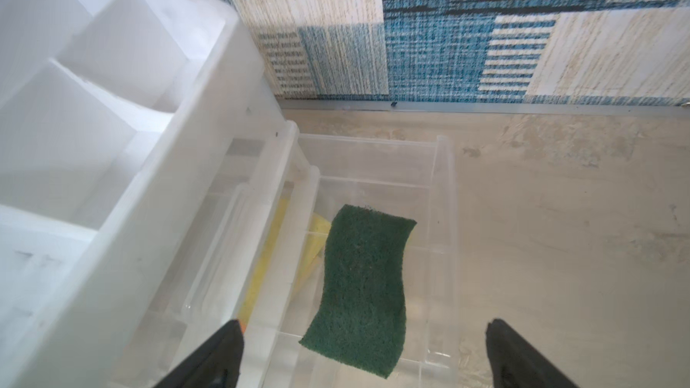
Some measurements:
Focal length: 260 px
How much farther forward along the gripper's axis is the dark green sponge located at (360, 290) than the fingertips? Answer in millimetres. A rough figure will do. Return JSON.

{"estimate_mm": 84}

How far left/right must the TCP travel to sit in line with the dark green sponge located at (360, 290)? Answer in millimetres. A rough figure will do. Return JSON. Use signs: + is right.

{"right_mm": -4}

